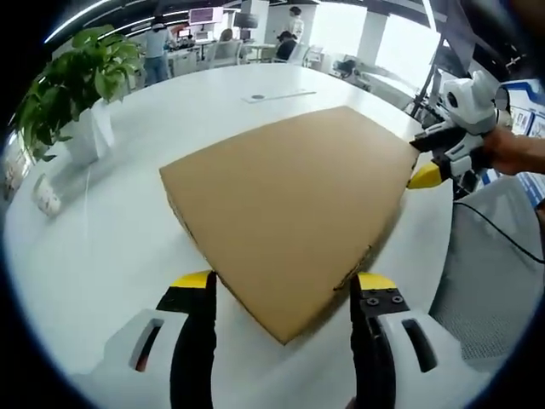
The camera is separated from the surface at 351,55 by 346.1cm.
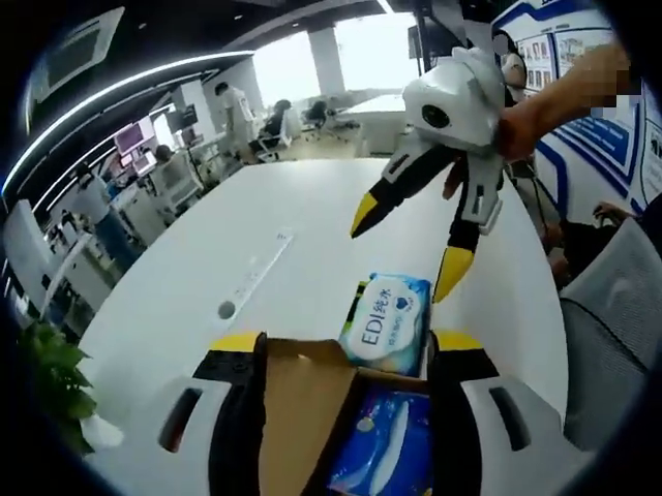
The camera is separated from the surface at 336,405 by 15.3cm.
